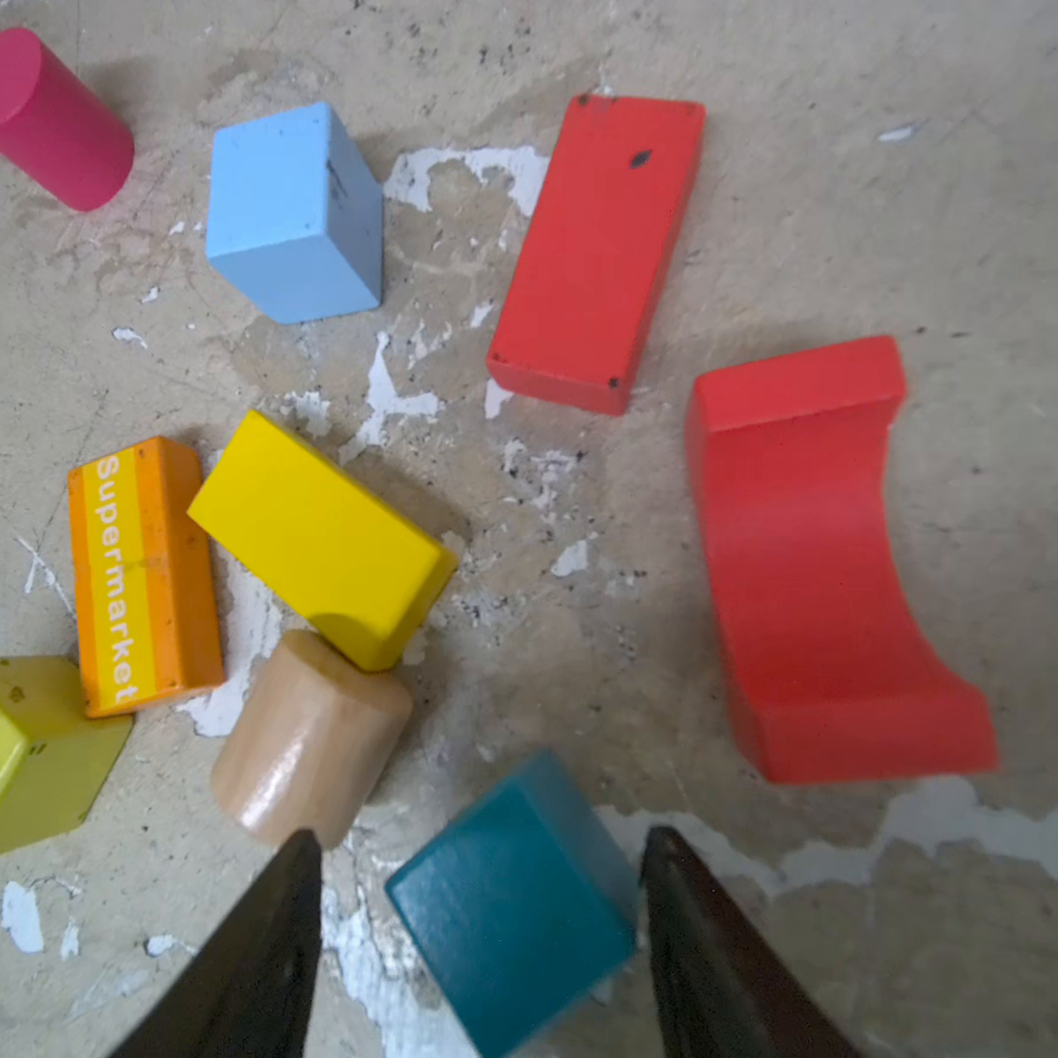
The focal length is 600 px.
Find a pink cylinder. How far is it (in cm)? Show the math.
Position in the image: (45, 120)
Opposite edges: (9, 160), (84, 85)
Apparent size = √((84 - 9)² + (160 - 85)²) = 106 px
Real size ≈ 2.8 cm
Distance = focal length × real size / apparent size = 600 × 2.8 / 106 = 15.8 cm
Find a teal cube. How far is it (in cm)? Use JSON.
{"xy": [514, 901], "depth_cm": 8.8}
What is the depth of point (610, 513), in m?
0.127
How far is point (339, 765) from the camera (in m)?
0.110
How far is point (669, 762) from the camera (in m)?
0.116
